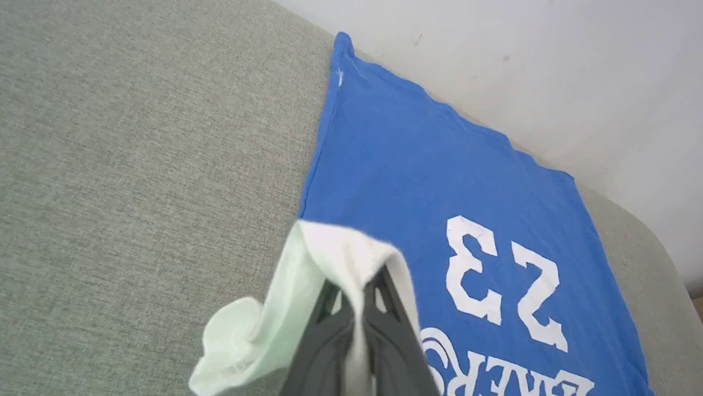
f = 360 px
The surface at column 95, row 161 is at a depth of 0.194m.
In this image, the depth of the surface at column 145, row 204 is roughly 0.193m.
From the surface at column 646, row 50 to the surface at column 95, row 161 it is 0.652m.
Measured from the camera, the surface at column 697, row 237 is 0.772m away.
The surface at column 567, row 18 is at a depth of 0.476m.
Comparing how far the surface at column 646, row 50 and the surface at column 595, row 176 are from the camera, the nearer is the surface at column 646, row 50.
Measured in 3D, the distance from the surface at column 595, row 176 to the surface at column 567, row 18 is 0.341m.
